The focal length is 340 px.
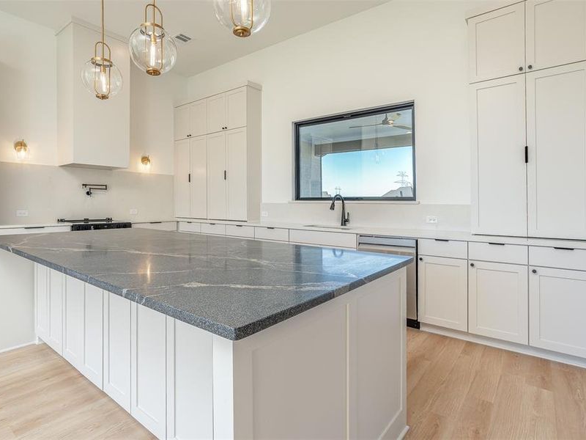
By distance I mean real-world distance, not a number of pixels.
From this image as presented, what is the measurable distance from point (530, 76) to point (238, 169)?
3404mm

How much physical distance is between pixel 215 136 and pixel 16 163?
2.47 m

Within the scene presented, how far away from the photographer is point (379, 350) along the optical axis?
147cm

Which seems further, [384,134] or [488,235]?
[384,134]

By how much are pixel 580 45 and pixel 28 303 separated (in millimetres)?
4563

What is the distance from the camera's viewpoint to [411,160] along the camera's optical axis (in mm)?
3573

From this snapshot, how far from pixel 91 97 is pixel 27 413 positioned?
3745mm

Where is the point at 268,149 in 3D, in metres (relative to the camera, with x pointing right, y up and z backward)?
(-0.35, 1.01, -4.83)

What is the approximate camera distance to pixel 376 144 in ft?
12.6

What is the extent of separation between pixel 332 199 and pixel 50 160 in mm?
3681

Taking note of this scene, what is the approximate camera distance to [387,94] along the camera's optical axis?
12.2ft

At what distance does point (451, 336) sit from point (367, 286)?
6.70ft

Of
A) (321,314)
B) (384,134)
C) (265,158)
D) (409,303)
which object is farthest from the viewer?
(265,158)

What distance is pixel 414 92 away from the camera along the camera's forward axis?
3538 mm

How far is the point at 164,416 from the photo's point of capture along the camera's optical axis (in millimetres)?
1415

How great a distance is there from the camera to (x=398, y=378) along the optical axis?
164cm

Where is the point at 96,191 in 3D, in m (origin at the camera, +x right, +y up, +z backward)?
(-2.84, 0.41, -4.86)

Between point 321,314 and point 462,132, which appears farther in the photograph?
point 462,132

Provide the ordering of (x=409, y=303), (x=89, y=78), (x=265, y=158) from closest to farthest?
(x=89, y=78) < (x=409, y=303) < (x=265, y=158)

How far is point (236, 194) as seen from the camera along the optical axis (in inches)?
190

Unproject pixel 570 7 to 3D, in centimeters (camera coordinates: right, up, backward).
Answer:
(198, 151, -244)

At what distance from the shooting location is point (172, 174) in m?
5.81

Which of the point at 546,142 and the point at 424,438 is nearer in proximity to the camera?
the point at 424,438
